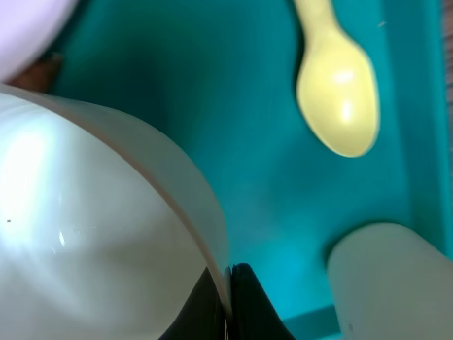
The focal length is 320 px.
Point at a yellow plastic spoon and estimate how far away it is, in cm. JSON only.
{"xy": [337, 85], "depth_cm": 13.1}
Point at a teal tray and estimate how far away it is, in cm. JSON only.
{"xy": [184, 56], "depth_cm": 13.3}
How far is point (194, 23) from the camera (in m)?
0.128
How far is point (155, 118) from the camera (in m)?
0.145
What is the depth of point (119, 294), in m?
0.140
